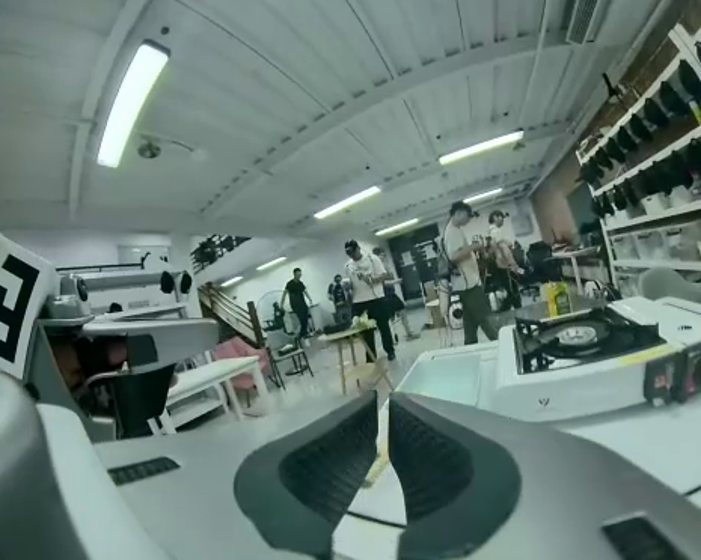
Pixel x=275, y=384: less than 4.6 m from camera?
yes
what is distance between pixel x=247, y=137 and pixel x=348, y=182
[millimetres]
~2108 mm
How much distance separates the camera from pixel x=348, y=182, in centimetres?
It's roughly 404.1 cm from the lens.
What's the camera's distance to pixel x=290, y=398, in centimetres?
About 280.6 cm.
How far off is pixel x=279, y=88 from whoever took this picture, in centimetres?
Maybe 173.5 cm.
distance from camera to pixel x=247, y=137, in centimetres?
I'd estimate 228.2 cm.
